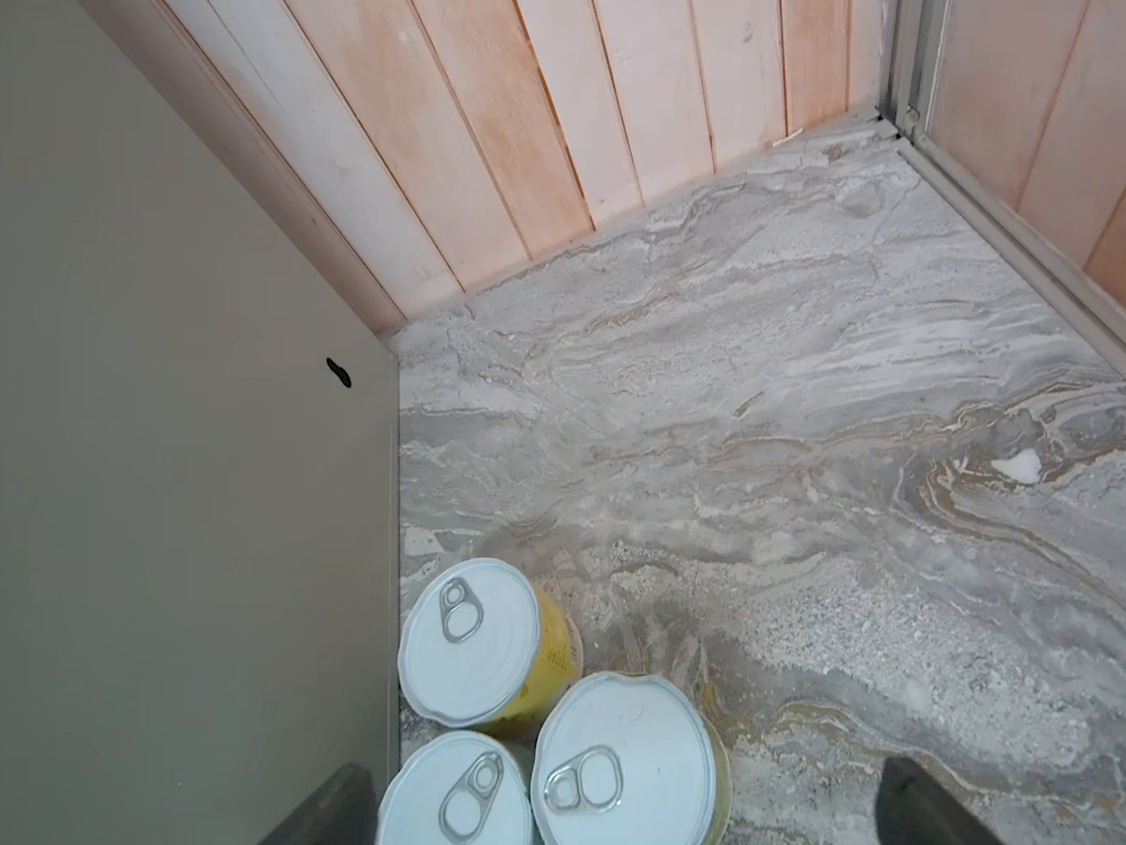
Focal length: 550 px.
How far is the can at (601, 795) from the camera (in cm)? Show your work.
Real size ≈ 7.8 cm
Endpoints: (540, 830), (714, 731)
Apparent size = √((714 − 540)² + (830 − 731)²) = 200 px
Distance from the camera = focal length × real size / apparent size = 550 × 7.8 / 200 = 21.4 cm
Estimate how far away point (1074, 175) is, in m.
0.36
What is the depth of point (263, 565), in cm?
25.8
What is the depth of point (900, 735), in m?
0.25
